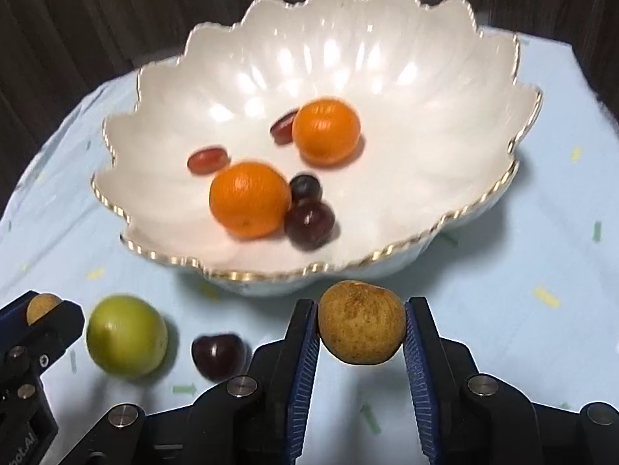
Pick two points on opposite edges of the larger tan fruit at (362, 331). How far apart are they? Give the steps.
Physical size ≈ 2.4 cm
Endpoints: (362, 281), (362, 365)
Apparent size = 365 - 281 = 84 px
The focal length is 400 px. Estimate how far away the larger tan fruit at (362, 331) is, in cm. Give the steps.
Distance = focal length × physical size / apparent size = 400 × 2.4 / 84 = 11.4 cm
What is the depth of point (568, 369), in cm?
16.9
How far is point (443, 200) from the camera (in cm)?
22.8
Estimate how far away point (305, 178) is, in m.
0.249
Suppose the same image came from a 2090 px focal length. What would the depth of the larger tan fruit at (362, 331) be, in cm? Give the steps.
Distance = focal length × physical size / apparent size = 2090 × 2.4 / 84 = 59.7 cm
